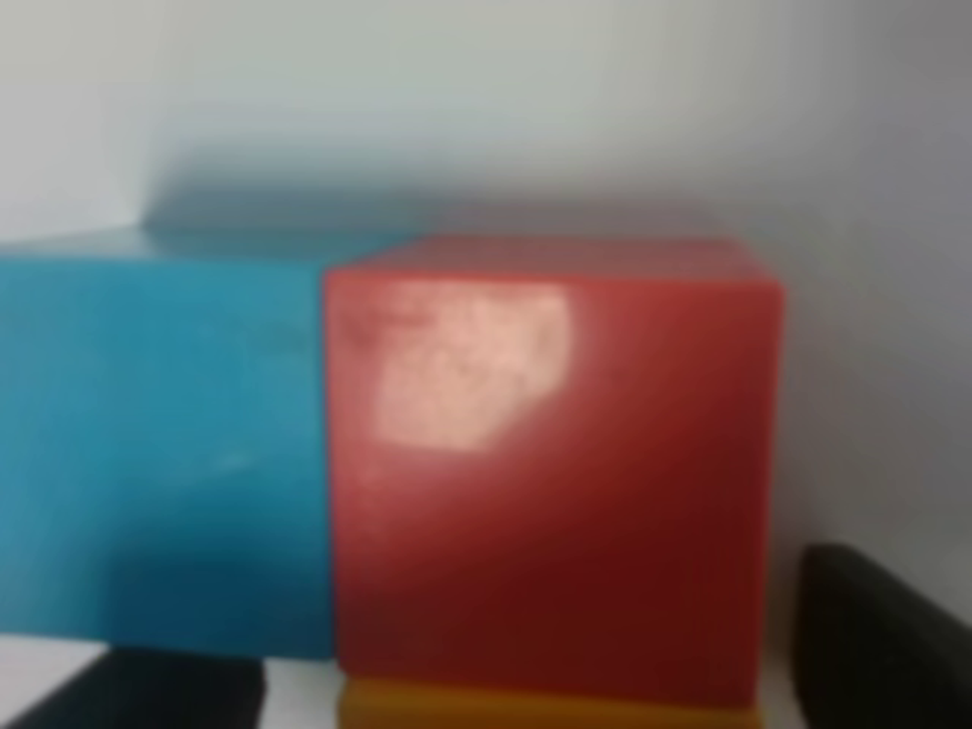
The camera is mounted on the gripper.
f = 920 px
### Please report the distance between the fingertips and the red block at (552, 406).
0.043 meters.

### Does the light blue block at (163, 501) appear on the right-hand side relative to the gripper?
No.

